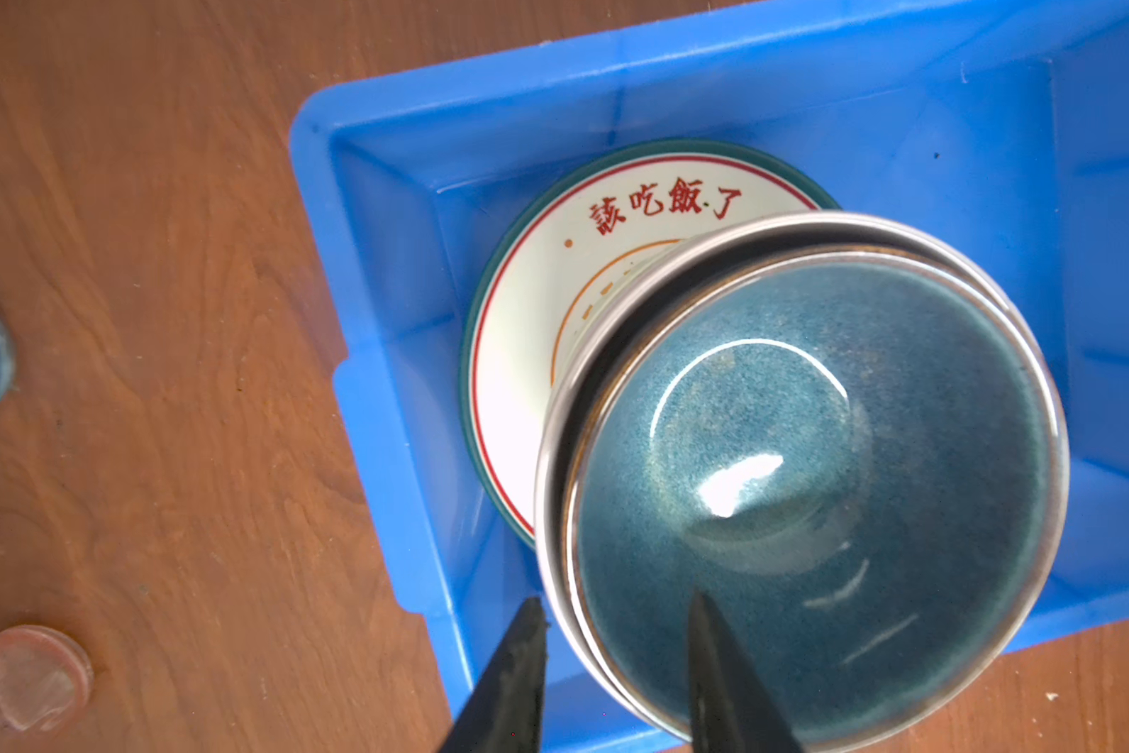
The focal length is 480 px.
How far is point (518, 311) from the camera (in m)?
0.214
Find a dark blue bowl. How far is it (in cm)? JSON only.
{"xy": [798, 477], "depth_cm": 19.0}
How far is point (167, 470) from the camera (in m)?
0.256
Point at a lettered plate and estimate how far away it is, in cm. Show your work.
Position in the image: (540, 314)
Endpoints: (469, 446), (736, 146)
Span in the image = sqrt((736 - 469)**2 + (446 - 146)**2) = 402 px
Actual span ~ 16.9 cm
Distance from the camera = focal length * actual span / span in the image = 480 * 16.9 / 402 = 20.2 cm
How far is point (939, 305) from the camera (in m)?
0.130
